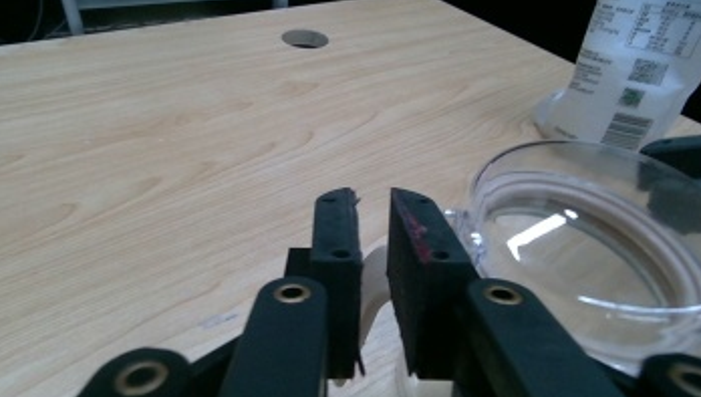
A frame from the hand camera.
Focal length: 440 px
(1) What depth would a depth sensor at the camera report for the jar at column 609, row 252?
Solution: 145 mm.
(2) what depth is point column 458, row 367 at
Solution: 75 mm.
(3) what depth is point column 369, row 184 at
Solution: 296 mm.
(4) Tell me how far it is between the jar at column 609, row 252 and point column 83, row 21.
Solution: 1690 mm.
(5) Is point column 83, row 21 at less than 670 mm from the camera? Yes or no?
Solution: No.
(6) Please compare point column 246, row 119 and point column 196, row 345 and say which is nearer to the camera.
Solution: Point column 196, row 345.
